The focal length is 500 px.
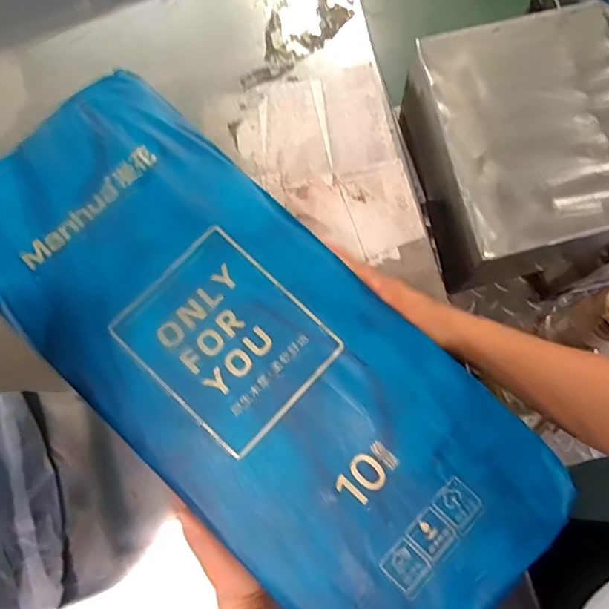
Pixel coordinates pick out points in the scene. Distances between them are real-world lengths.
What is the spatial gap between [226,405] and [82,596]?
0.900 feet

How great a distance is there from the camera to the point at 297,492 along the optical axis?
15.15 inches

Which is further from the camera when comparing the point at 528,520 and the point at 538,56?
the point at 538,56

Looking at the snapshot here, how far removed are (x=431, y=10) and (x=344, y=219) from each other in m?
1.35

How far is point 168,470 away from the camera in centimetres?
39.5

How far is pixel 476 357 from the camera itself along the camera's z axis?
1.417 ft

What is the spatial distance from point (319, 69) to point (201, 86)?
13.4 cm

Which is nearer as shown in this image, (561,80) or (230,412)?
(230,412)

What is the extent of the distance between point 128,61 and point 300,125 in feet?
0.70

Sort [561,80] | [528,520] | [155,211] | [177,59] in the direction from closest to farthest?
[528,520] < [155,211] < [561,80] < [177,59]

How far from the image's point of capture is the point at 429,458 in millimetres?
384

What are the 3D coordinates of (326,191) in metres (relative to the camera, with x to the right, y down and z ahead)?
(0.025, -0.122, 0.547)

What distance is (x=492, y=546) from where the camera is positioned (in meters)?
0.37

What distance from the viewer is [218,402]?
0.40 meters

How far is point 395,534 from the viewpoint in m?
0.37

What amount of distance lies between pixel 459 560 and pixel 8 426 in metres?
0.40

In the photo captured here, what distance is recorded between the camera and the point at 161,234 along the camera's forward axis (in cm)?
43.0

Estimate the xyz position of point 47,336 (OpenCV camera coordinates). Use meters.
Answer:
(-0.206, 0.026, 0.420)

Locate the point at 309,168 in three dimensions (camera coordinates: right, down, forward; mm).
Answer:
(7, -149, 552)

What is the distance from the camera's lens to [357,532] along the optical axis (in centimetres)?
37.5

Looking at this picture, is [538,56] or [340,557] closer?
[340,557]

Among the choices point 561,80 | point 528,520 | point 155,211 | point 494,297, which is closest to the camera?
point 528,520

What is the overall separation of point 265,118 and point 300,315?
27.2 cm
